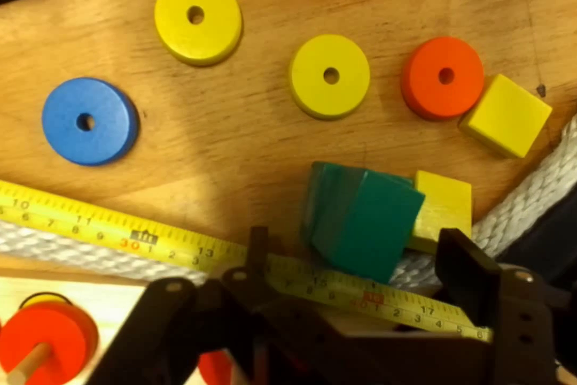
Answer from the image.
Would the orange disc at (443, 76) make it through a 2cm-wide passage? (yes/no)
no

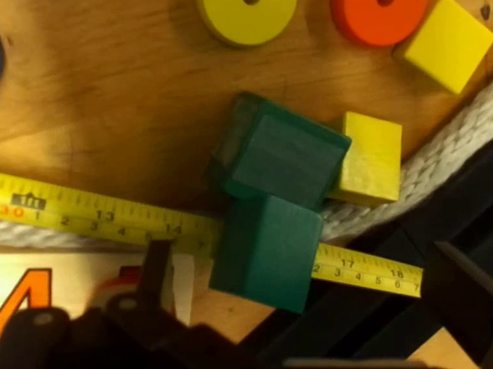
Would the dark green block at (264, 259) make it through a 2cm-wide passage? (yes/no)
no

